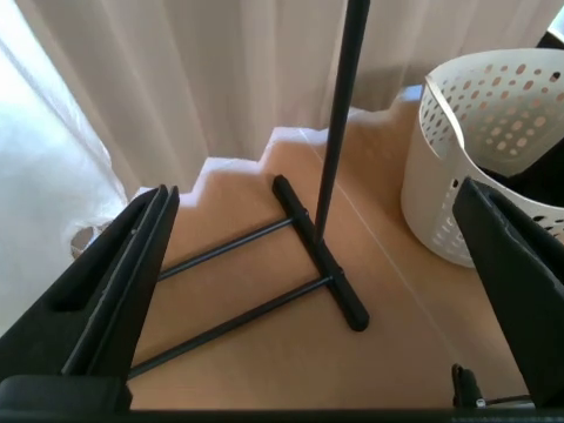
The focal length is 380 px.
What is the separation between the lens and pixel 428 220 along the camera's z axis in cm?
79.9

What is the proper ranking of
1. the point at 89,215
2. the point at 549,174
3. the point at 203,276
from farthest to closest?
the point at 203,276
the point at 549,174
the point at 89,215

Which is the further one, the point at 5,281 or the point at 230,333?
the point at 230,333

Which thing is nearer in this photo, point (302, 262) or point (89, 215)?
point (89, 215)

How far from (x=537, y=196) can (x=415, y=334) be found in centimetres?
35.7

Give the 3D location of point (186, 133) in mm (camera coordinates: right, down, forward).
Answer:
(-210, -172, 845)

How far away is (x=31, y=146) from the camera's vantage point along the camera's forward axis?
42.6cm

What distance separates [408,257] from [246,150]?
0.47m

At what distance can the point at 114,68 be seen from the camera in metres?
0.61

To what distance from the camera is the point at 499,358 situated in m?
0.77

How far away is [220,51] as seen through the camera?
0.72 metres

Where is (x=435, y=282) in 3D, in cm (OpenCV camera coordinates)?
(34.2, 15.8, 85.2)

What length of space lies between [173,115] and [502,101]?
728mm

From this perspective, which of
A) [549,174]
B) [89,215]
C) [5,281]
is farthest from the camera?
[549,174]

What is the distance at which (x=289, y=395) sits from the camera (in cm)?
73.6

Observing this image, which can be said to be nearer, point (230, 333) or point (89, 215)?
point (89, 215)

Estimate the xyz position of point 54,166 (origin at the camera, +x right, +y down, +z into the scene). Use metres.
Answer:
(-0.272, -0.054, 0.461)

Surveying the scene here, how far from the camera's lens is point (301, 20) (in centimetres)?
77.0

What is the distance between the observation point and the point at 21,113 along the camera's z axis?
0.40 meters

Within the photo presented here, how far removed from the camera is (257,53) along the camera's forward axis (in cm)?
75.5

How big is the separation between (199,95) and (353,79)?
0.45m

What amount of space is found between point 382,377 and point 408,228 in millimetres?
350
